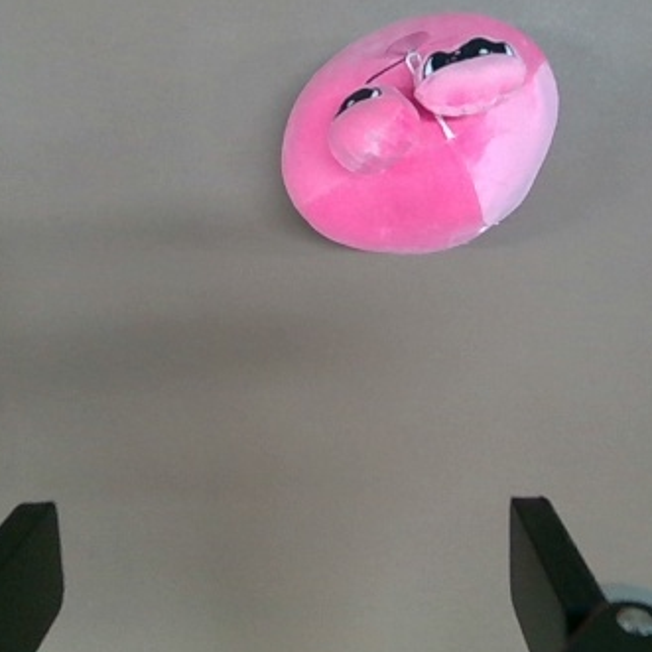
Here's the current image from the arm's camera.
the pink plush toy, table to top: 0.19 meters
